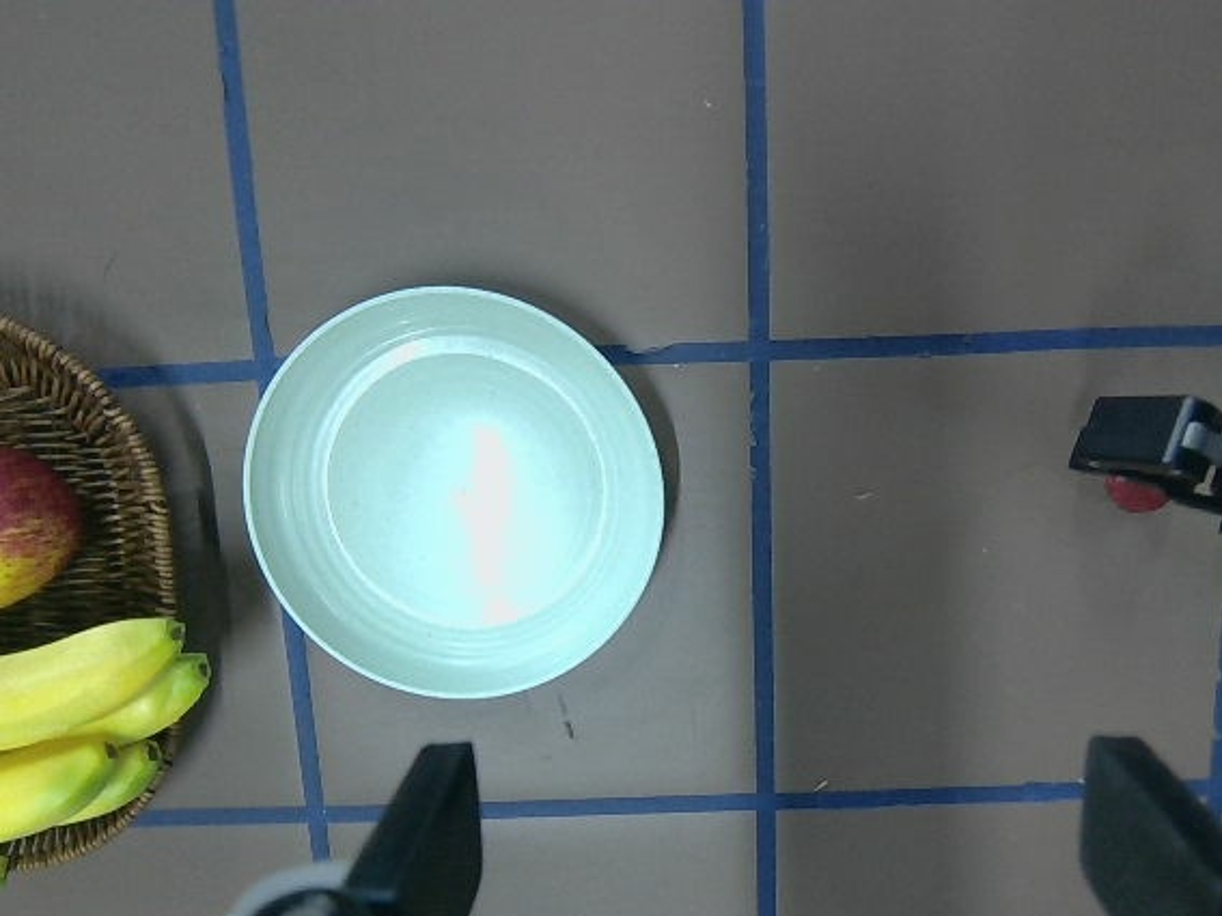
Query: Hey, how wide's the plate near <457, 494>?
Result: 0.195 m
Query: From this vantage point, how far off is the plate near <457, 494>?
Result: 0.492 m
